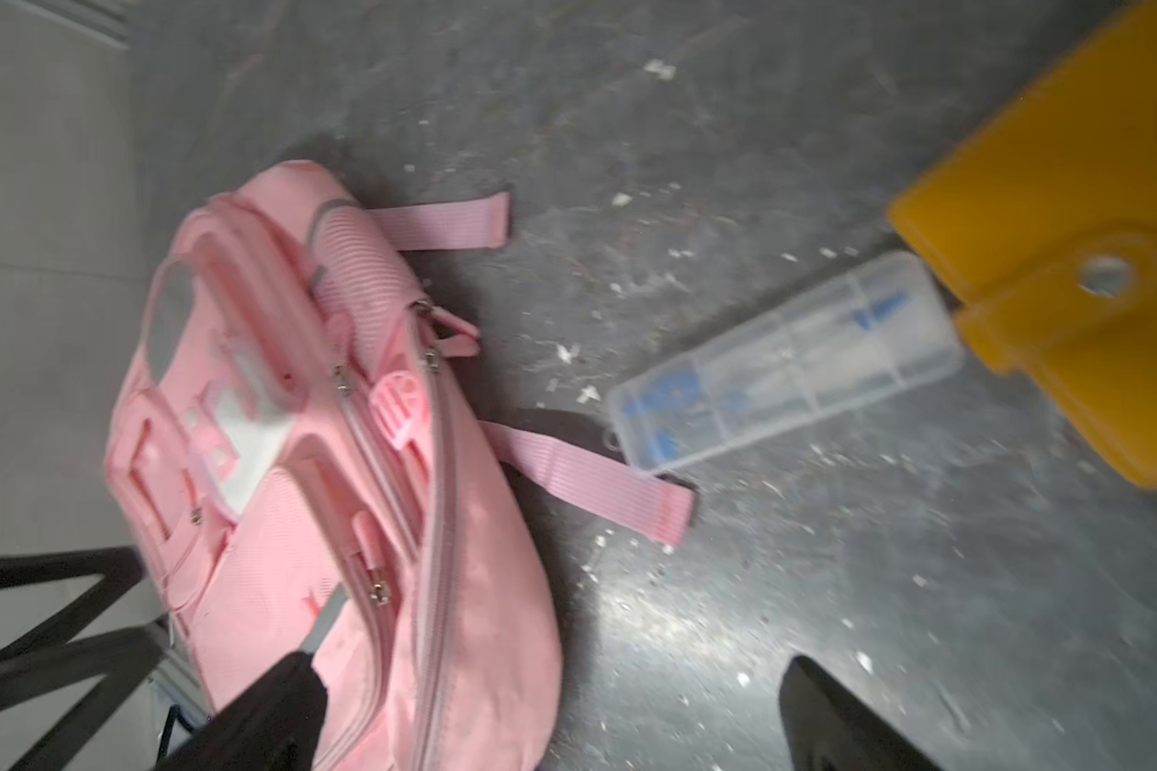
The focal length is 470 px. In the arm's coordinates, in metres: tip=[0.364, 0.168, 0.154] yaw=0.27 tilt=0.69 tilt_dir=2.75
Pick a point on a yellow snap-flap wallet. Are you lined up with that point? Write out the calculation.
Yellow snap-flap wallet: pixel (1089, 274)
Where the gripper would land if lowered vertically: (720, 504)
Error right in the picture ≈ 0.106 m
Error up in the picture ≈ 0.082 m
Picture right, in the arm's axes = (cos(yaw), sin(yaw)) = (cos(0.27), sin(0.27)) = (0.964, 0.267)
Picture up, in the arm's axes = (-sin(yaw), cos(yaw)) = (-0.267, 0.964)
Move = error right × picture right + error up × picture up = 0.106 × (0.964, 0.267) + 0.082 × (-0.267, 0.964) = (0.080, 0.107) m
Goal = tip + move = (0.364, 0.168) + (0.080, 0.107) = (0.444, 0.275) m
Length of the move = √(0.080² + 0.107²) = 0.134 m
Lined up (within 0.02 m)? 0.134 ≥ 0.02, so no
